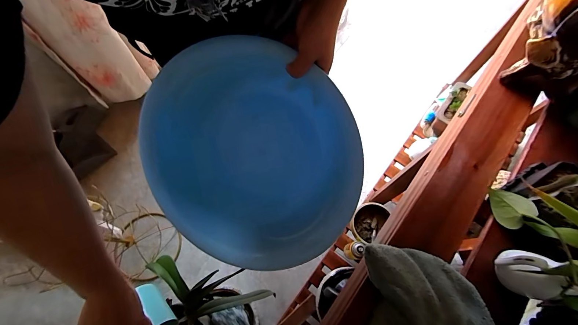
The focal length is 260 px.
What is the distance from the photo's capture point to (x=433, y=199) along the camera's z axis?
0.404 metres

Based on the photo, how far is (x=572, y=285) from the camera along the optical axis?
274 millimetres

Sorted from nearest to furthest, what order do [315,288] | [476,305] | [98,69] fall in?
[476,305] → [315,288] → [98,69]

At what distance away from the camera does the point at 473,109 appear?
466 millimetres

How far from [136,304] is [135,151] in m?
1.092

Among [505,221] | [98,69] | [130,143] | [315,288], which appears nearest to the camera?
[505,221]

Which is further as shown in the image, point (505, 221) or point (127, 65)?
point (127, 65)

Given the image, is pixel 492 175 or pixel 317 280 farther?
pixel 317 280

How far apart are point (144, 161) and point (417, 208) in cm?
45.3

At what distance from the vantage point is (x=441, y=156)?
1.423ft

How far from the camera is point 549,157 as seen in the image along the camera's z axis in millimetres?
436

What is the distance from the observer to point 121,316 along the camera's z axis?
0.387 meters

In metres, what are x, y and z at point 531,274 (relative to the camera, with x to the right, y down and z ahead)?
(0.285, 0.132, 0.309)

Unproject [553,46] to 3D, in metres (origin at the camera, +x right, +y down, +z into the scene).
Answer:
(0.376, -0.166, 0.373)

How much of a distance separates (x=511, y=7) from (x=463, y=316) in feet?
7.347

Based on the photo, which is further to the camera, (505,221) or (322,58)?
(322,58)

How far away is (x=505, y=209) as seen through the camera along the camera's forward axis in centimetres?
30.7

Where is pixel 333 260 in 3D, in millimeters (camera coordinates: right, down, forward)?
(167, 370, 989)

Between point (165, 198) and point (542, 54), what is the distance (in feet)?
2.098

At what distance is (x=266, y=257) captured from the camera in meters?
0.464

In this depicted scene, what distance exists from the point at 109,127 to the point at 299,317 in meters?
1.284

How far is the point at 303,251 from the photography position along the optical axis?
17.52 inches

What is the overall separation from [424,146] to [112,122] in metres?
1.523
